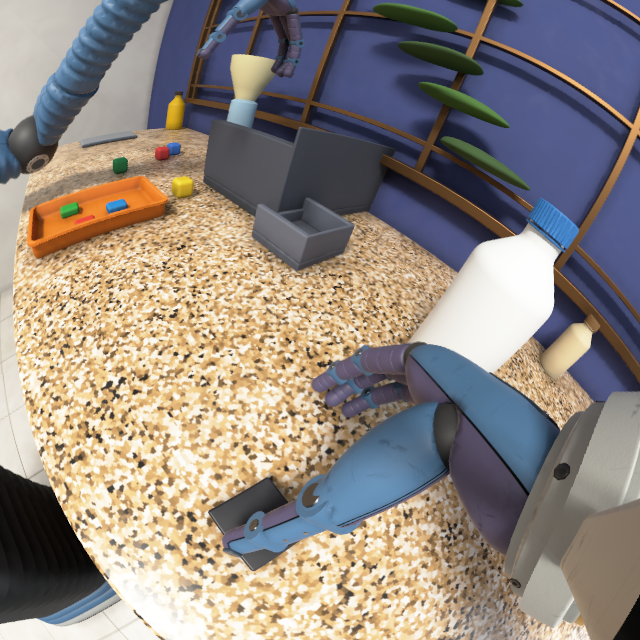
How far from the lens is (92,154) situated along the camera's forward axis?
1.683 feet

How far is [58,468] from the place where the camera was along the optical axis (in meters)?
0.111

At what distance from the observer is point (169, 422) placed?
176 millimetres

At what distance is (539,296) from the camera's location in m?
0.155

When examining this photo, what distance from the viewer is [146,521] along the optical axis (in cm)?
11.9

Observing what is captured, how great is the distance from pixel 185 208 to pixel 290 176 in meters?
0.189

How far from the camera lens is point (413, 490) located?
0.073 meters

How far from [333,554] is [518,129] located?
0.666m

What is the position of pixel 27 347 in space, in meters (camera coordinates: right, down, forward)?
(-0.284, 0.027, 0.154)

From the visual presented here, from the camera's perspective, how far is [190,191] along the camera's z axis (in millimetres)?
418

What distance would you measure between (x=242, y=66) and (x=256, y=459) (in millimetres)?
732

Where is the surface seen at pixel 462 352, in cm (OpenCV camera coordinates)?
(11.9, 2.7, 20.6)

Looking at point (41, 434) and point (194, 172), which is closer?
point (41, 434)

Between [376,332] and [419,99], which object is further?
[419,99]

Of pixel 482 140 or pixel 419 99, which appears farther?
pixel 419 99

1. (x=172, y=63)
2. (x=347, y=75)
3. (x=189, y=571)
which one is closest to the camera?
(x=189, y=571)

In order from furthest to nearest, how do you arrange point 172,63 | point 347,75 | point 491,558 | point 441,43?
point 172,63 > point 347,75 > point 441,43 > point 491,558

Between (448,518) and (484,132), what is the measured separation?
2.007 feet

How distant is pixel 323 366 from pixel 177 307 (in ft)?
0.526

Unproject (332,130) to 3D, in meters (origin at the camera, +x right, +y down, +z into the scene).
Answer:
(0.032, -0.480, 0.577)

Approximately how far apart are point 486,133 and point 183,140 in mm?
931

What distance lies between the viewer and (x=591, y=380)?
15.42 inches

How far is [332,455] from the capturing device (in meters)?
0.199
